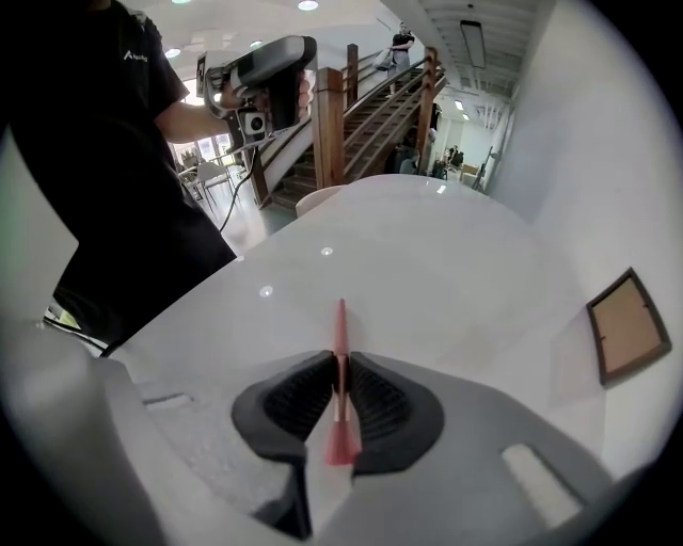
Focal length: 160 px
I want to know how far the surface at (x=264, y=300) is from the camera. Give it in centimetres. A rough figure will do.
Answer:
~16 centimeters
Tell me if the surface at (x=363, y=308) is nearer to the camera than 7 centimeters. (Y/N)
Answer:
N
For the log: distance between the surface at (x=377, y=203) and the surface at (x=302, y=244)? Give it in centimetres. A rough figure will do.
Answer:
~19 centimeters
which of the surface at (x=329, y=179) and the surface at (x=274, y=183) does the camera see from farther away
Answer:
the surface at (x=274, y=183)
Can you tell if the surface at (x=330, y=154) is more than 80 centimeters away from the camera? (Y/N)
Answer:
Y
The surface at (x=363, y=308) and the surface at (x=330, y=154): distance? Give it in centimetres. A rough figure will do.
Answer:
~124 centimeters
